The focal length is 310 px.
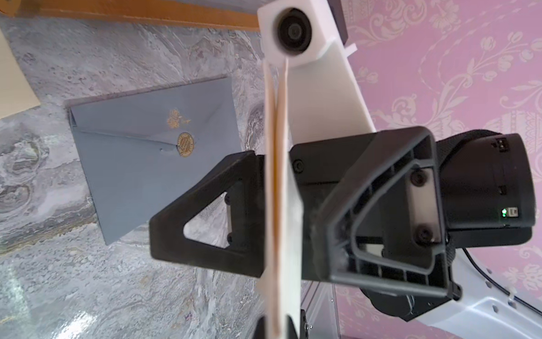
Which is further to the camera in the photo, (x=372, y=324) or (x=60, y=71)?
(x=372, y=324)

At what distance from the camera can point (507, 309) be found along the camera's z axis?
26.0 centimetres

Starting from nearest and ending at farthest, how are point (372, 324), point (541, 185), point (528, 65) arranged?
point (528, 65) < point (541, 185) < point (372, 324)

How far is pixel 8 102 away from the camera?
20.0 centimetres

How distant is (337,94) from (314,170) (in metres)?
0.040

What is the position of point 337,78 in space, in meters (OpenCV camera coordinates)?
(0.035, -0.045, 0.161)

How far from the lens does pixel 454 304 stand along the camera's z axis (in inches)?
9.90

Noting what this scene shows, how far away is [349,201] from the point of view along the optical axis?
0.091m

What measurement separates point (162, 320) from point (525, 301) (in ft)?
1.108

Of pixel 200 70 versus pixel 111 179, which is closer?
pixel 111 179

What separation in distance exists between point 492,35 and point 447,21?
78 mm

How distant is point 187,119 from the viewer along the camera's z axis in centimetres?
34.6

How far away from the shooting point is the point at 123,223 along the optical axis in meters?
0.277

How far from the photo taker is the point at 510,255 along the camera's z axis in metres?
0.639

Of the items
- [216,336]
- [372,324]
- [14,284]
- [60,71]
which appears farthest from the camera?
[372,324]

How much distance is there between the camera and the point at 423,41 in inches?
23.04

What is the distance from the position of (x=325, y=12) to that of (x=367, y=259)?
0.375ft

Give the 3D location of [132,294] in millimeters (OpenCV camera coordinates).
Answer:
(-125, 105, 286)

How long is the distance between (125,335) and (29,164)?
0.159 m

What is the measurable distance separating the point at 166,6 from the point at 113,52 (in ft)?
0.220

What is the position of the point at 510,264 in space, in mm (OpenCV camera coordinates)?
(498, 183, 643)

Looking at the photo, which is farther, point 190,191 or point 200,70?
point 200,70

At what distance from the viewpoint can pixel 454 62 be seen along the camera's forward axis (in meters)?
0.574
